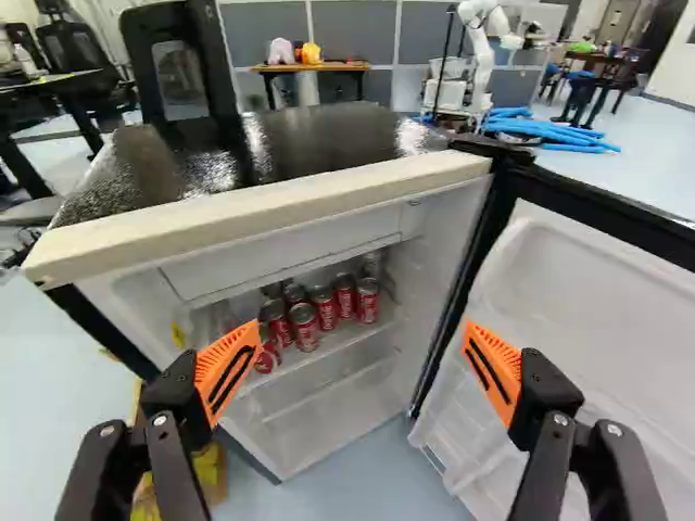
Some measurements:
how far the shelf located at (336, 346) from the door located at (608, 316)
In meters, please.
It comes to 0.448 meters.
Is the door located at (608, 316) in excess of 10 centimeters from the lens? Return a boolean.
True
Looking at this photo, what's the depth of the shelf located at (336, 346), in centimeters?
Somewhere near 56.6 centimeters.
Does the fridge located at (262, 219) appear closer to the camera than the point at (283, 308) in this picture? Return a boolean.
True
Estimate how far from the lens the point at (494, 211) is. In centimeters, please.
That's 33.0 centimeters.
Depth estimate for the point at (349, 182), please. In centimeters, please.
Looks like 24.8 centimeters.
